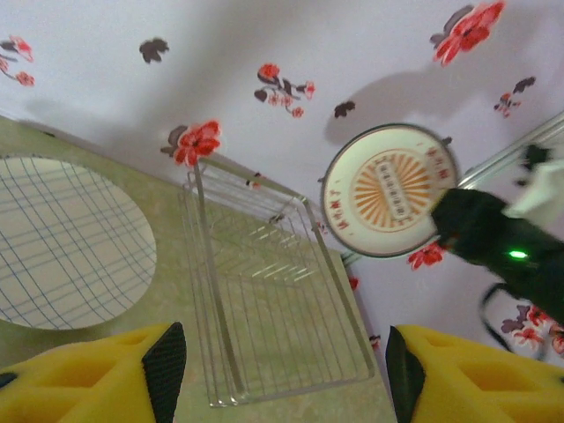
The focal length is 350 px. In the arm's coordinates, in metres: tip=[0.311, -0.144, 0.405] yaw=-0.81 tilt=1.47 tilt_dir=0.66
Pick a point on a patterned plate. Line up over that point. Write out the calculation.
Patterned plate: at (384, 181)
Where the gripper would land: below the picture
Offset right in the picture ≈ 0.210 m
Offset up in the picture ≈ 0.338 m
Picture right, in the arm's axes = (cos(yaw), sin(yaw)) = (cos(-0.81), sin(-0.81)) = (0.689, -0.724)
Picture up, in the arm's axes = (-sin(yaw), cos(yaw)) = (0.724, 0.689)
Move = offset right · picture right + offset up · picture up = 0.210 · (0.689, -0.724) + 0.338 · (0.724, 0.689) = (0.389, 0.081) m
New position = tip + move = (0.311, -0.144) + (0.389, 0.081) = (0.700, -0.063) m
Length of the move = √(0.389² + 0.081²) = 0.397 m
Lined up before moving (within 0.02 m)? 0.397 ≥ 0.02, so no
